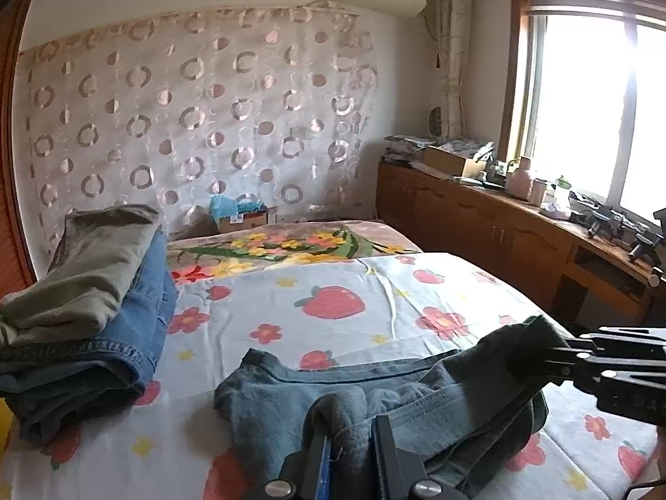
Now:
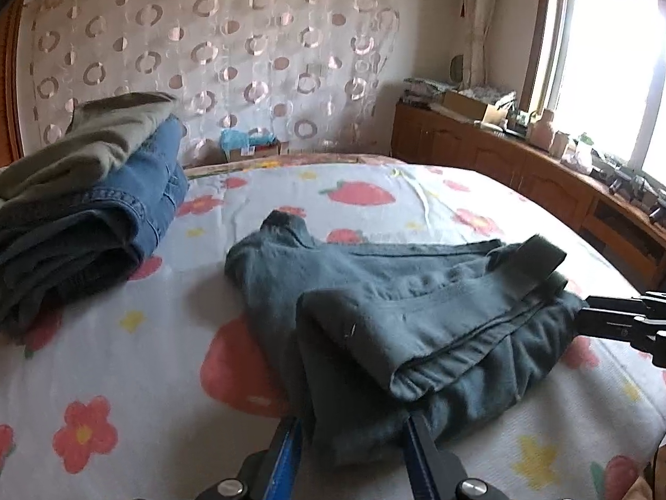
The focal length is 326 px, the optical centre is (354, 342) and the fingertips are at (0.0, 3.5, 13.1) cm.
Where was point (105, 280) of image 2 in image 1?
[113, 405]
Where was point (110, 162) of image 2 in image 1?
[106, 316]
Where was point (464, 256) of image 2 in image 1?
[421, 372]
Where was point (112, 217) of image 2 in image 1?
[115, 366]
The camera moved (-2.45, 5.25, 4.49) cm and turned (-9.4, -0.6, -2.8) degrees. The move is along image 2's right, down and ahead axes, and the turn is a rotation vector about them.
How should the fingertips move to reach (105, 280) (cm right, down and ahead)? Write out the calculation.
Same point in image 1: (113, 405)
Lens distortion: too large to triangulate
Estimated depth: about 18.4 cm
Right of the camera: about -18.3 cm
Down from the camera: about -4.5 cm
From the fingertips = (right, down, depth) - fingertips = (-18.3, -4.5, 18.4) - (0.0, 3.5, 13.1) = (-18.3, -8.0, 5.3) cm
Between the fingers? no
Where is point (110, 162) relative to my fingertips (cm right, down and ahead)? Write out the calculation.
Same point in image 1: (106, 316)
Lens distortion: too large to triangulate
Estimated depth: about 13.3 cm
Right of the camera: about -14.9 cm
Down from the camera: about -11.0 cm
From the fingertips = (right, down, depth) - fingertips = (-14.9, -11.0, 13.3) - (0.0, 3.5, 13.1) = (-14.9, -14.5, 0.2) cm
Between the fingers? no
